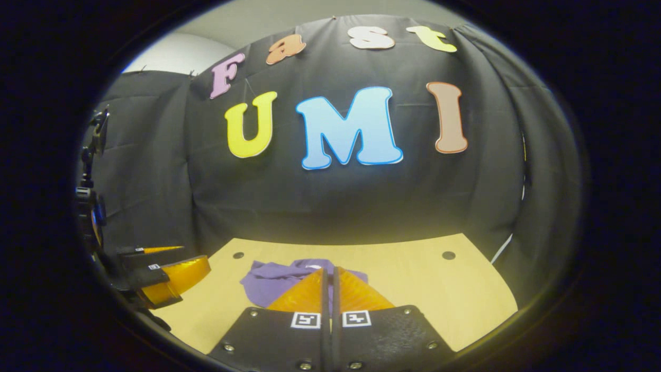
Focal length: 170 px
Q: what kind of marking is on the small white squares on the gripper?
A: black blocky tag patterns
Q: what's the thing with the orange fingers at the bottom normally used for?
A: it's used for gripping and picking things up.
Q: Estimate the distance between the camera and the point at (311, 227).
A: Looks like 660 millimetres.
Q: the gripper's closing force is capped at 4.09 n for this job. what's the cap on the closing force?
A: the closing force is capped at 4.09 n.
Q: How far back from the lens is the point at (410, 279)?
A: Looks like 399 millimetres.
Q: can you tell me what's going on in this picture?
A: a fisheye view shows a gripper over a light wooden table with a crumpled purple cloth on it, in front of a black curtain with colourful letters reading "fast umi".
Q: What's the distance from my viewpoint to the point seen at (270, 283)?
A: Close to 446 millimetres.
